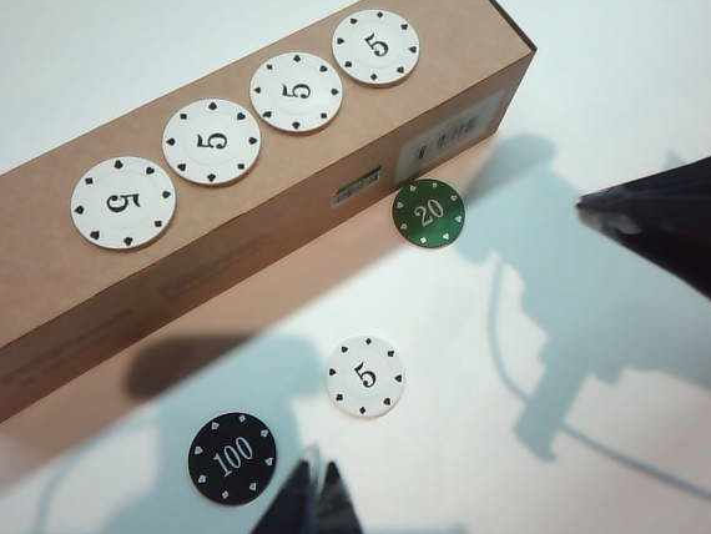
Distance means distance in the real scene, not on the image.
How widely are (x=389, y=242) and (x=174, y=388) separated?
0.13m

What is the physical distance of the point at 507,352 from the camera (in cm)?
28.1

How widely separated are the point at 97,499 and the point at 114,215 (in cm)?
12.8

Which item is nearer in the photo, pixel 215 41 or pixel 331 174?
pixel 331 174

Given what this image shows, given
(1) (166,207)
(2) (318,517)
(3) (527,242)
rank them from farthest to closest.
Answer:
1. (3) (527,242)
2. (1) (166,207)
3. (2) (318,517)

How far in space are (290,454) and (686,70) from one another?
0.32 meters

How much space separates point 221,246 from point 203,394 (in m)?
0.08

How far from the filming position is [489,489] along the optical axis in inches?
10.31

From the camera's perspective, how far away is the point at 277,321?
28.0 centimetres

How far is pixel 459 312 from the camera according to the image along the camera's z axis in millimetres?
285

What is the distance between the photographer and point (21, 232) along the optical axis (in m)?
0.22

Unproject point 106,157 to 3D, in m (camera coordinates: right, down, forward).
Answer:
(-0.099, -0.043, 0.228)

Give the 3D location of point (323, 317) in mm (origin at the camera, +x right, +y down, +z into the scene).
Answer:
(-16, 25, 281)

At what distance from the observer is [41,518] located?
0.820ft

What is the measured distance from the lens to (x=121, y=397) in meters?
0.27

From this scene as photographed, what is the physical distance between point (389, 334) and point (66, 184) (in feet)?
0.51

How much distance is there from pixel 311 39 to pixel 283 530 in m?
0.22

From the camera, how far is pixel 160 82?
314 mm

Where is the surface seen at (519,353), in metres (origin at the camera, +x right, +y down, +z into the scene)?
(0.082, 0.043, 0.281)

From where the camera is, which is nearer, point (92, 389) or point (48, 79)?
point (92, 389)

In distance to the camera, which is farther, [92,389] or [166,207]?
[92,389]

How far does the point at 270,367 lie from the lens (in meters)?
0.27

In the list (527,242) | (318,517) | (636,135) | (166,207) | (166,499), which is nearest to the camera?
(318,517)
